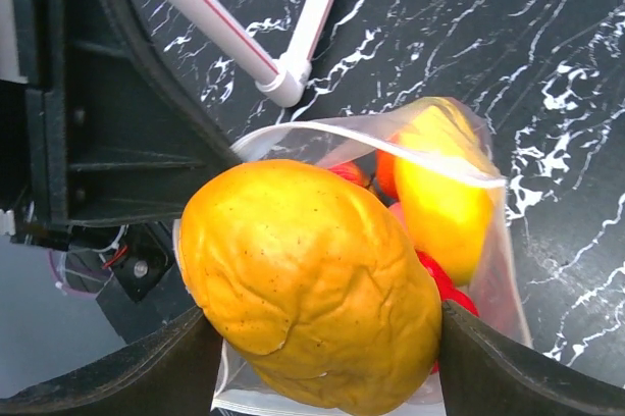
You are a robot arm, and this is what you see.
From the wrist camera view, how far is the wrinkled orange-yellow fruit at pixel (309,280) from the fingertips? approximately 1.6 in
